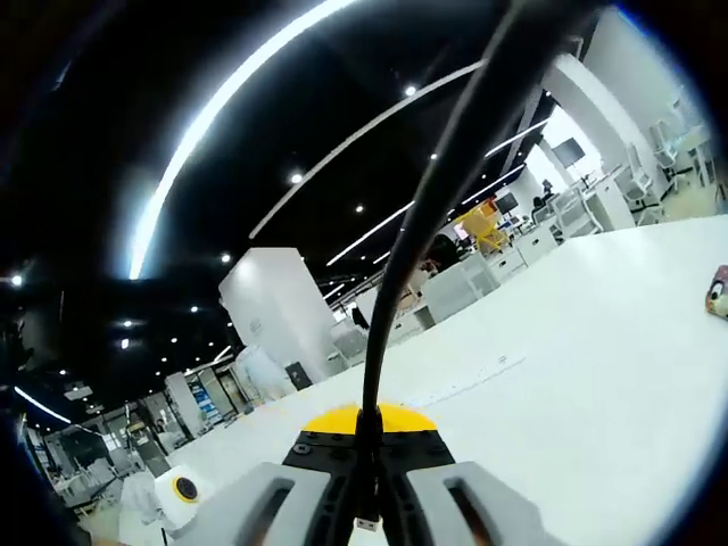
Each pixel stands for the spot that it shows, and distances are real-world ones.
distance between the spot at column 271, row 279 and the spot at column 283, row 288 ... 0.22 metres
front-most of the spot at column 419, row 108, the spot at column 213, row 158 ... the spot at column 213, row 158
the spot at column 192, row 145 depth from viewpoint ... 1.12 metres
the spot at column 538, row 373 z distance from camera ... 0.23 metres
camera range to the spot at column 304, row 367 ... 2.83 metres
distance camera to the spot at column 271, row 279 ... 3.00 metres
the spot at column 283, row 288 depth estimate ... 3.12 metres
